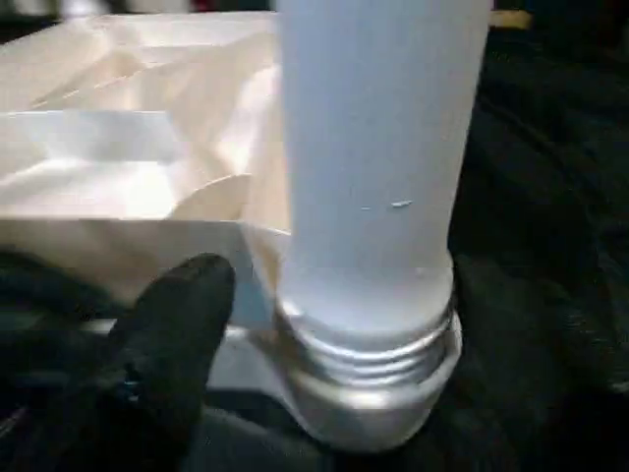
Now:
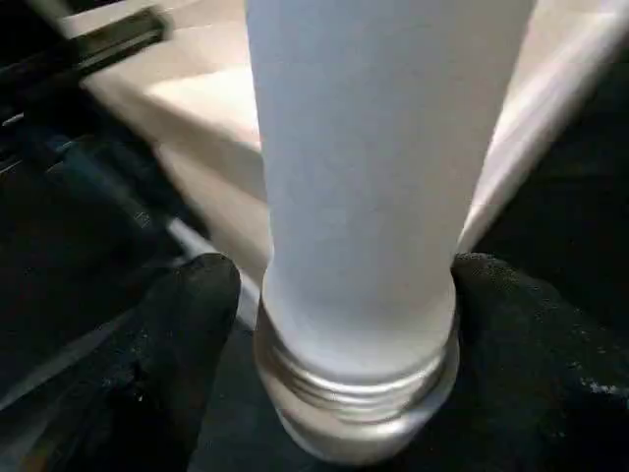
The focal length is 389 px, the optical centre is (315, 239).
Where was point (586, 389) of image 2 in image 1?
on the gripper
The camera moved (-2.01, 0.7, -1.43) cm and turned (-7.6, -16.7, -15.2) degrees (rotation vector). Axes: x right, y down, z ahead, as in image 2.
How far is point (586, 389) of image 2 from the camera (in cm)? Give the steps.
In image 1: it moves with the camera, so can't triangulate
Estimated depth ≈ 5.9 cm
